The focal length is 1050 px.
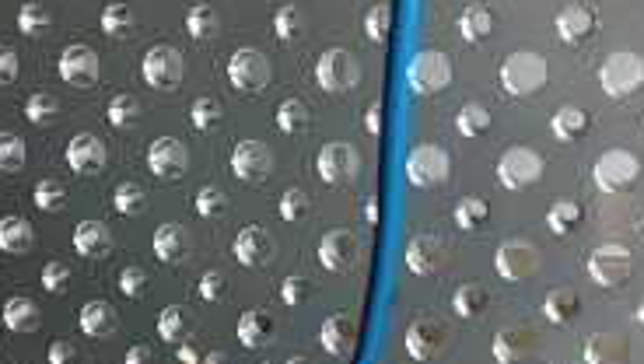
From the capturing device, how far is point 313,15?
0.755ft

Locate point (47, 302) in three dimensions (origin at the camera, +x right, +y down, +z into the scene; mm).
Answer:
(-67, 29, 258)

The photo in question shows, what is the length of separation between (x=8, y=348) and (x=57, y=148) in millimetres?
53

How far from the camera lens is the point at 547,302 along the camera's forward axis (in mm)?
229

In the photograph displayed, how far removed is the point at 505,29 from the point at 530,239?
0.147 ft

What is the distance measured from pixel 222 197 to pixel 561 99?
7.9 cm

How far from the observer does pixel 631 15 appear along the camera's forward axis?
21.4 centimetres

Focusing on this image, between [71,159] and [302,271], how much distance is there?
60 mm

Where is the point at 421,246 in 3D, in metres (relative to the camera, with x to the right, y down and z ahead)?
(0.022, 0.014, 0.234)

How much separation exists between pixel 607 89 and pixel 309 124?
2.52 inches

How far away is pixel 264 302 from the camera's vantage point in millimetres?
244

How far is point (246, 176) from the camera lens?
0.240 meters

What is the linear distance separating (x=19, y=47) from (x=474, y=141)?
0.348ft

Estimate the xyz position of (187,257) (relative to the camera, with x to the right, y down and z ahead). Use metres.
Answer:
(-0.031, 0.018, 0.247)

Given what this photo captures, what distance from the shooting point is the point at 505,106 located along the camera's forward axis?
223 millimetres

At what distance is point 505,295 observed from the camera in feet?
0.755

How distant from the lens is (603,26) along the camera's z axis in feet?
0.708

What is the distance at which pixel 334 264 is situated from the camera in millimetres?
238
